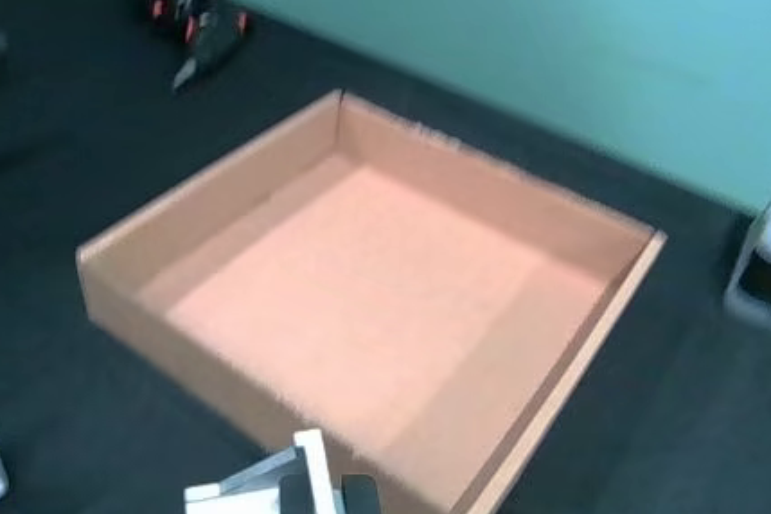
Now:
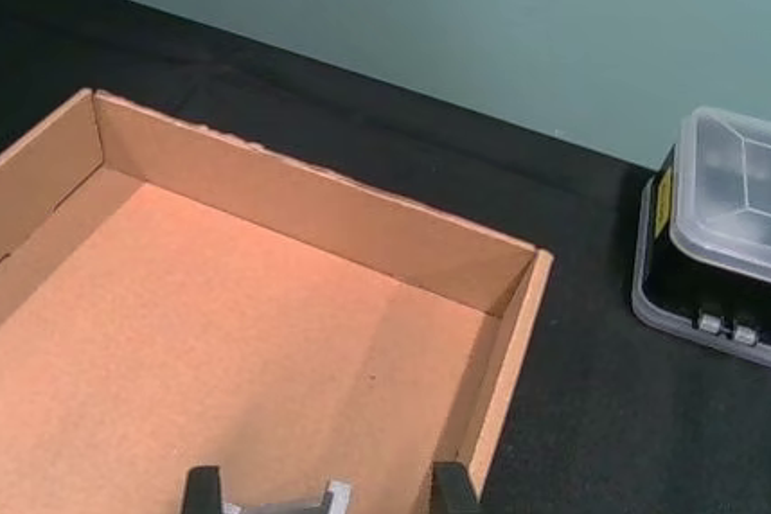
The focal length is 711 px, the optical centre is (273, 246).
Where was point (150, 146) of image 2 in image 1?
[372, 140]
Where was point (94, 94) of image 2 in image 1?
[342, 93]
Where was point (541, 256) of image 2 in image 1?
[654, 239]
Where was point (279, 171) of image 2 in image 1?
[466, 165]
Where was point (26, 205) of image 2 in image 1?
[286, 165]
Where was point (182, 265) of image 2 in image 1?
[387, 221]
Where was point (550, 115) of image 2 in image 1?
hidden
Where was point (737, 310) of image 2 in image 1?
out of view
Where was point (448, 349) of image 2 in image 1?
[575, 303]
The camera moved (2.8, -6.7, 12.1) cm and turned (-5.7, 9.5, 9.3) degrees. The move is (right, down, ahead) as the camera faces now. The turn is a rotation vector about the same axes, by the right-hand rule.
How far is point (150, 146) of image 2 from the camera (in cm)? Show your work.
Same point in image 1: (372, 140)
Lens distortion: small
Without the rotation = (372, 140) rotated by (5.7, -9.5, -9.3) degrees = (230, 62)
Disparity in y = 62 - 146 = -84 px
Pixels from centre = 62 - 246 = -184 px
Depth = (focal length × move down - pixels from centre × move ahead) / disparity = (711 × (-6.7) - (-184) × 12.1) / (-84) = (-4763.7 - (-2226.4)) / (-84) = -2537.3 / (-84) = 30.2 cm
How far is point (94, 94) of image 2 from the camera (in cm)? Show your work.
Same point in image 1: (342, 93)
Lens distortion: small
Without the rotation = (342, 93) rotated by (5.7, -9.5, -9.3) degrees = (192, 17)
Disparity in x = 192 - 94 = 98 px
Pixels from centre = 192 - 273 = -81 px
Depth = (focal length × move right - pixels from centre × move ahead) / disparity = (711 × 2.8 - (-81) × 12.1) / 98 = (1990.8 - (-980.1)) / 98 = 2970.9 / 98 = 30.3 cm
